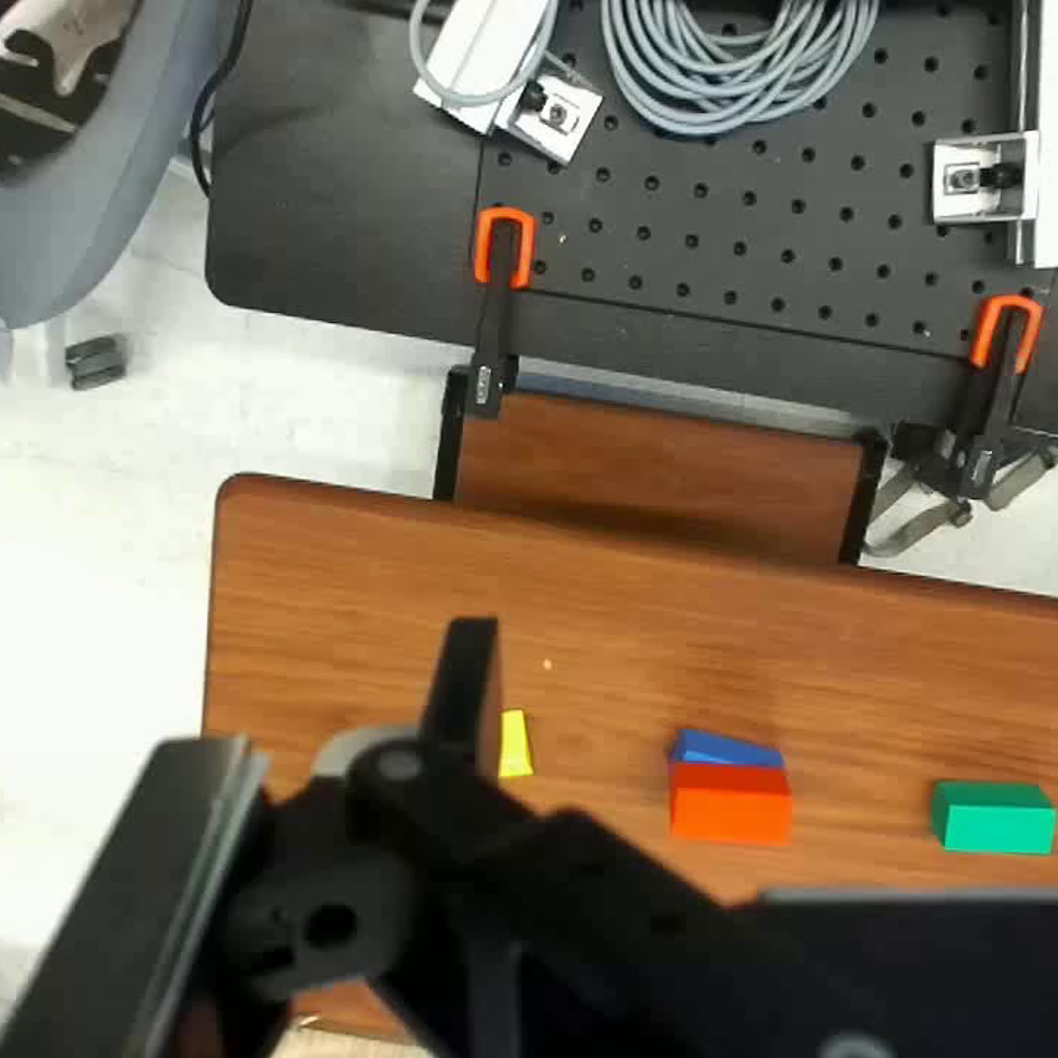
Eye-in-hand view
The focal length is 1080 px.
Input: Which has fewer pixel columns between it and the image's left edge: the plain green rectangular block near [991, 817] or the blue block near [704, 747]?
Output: the blue block
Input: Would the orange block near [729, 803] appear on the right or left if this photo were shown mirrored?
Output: left
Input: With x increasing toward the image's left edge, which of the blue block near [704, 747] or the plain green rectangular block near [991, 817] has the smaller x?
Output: the plain green rectangular block
